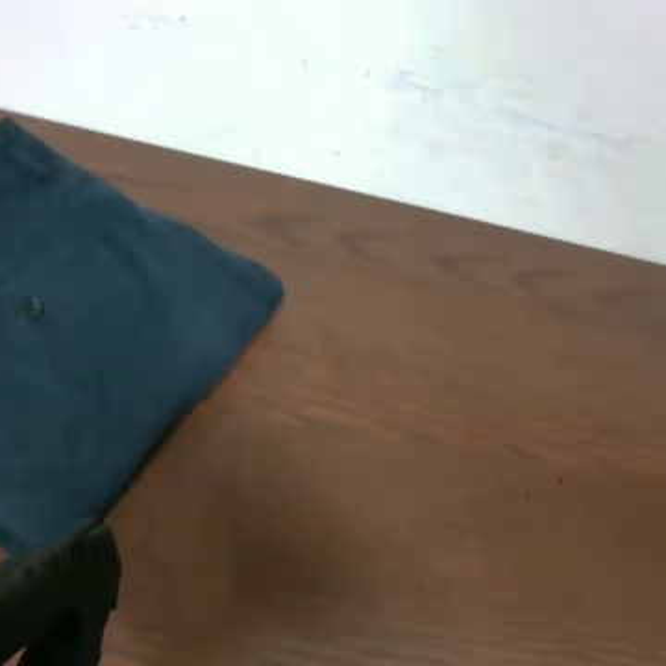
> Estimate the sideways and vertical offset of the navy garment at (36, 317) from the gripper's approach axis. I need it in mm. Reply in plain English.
Shift 231 millimeters to the left and 83 millimeters down.
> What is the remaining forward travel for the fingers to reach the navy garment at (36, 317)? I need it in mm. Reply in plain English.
About 270 millimeters along the axis.
